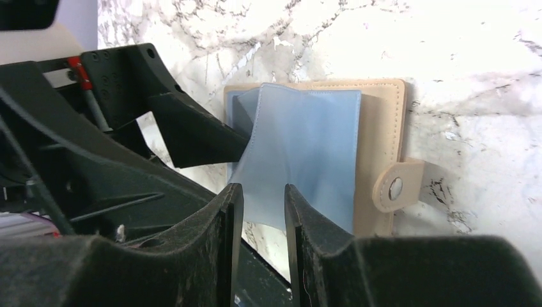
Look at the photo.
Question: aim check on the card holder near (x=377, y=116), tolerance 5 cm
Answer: nope

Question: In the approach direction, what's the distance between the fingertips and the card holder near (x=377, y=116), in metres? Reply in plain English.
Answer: Counting only the direction the gripper points, the card holder near (x=377, y=116) is ahead of the jaw tips by 0.033 m.

